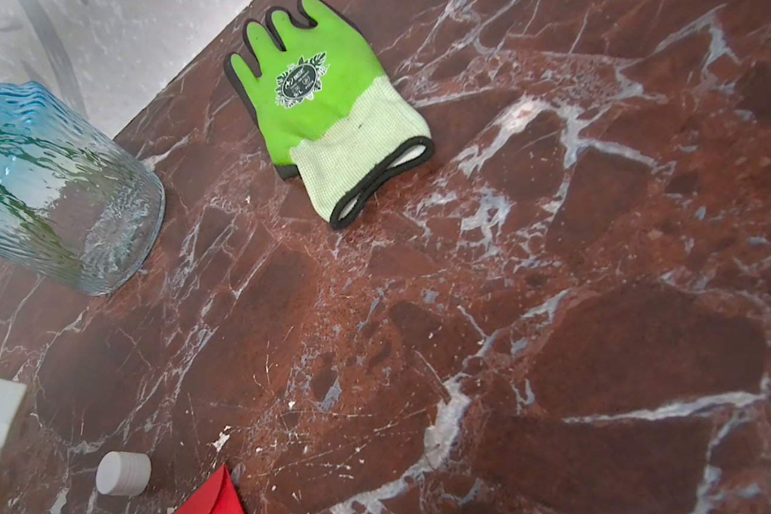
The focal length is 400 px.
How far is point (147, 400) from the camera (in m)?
0.28
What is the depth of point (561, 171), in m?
0.19
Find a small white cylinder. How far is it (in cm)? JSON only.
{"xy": [125, 468], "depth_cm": 24.6}
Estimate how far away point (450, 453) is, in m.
0.17
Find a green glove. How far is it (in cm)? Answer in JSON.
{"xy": [346, 134], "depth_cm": 26.3}
